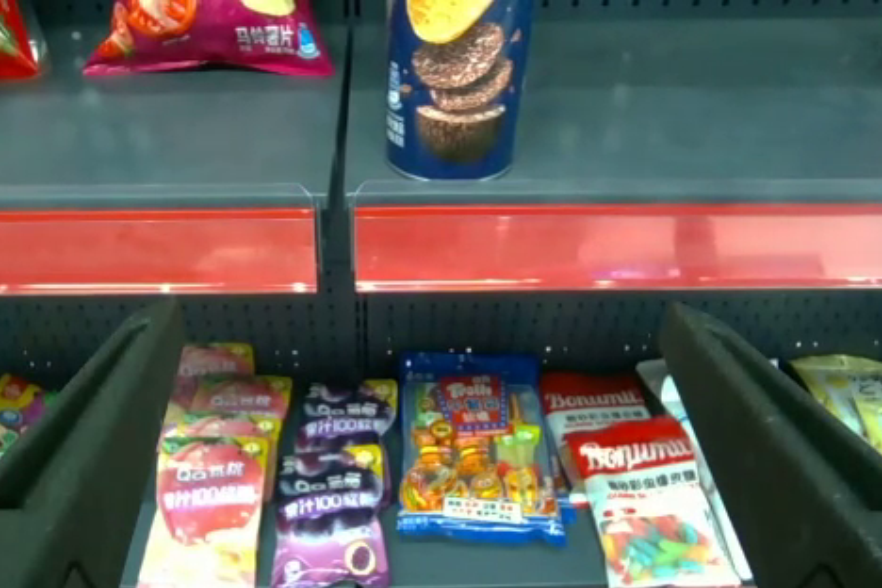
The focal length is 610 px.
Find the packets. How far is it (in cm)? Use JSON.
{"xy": [477, 460], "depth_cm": 62.9}
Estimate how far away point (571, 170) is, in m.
0.29
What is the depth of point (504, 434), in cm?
65.3
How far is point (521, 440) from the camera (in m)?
0.65
